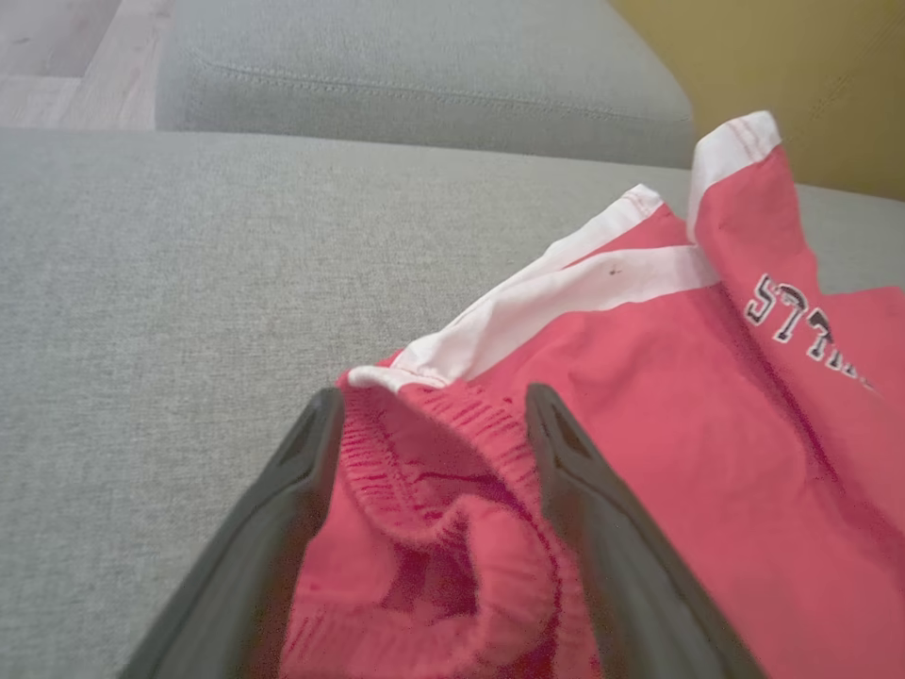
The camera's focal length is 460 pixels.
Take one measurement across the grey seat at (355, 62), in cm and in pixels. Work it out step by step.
Actual size ≈ 52.1 cm
Edges: (166, 48), (678, 86)
Size in the image = sqrt((678 - 166)^2 + (86 - 48)^2) = 513 px
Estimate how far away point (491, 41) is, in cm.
42.8
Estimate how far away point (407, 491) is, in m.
0.123
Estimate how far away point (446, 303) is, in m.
0.193
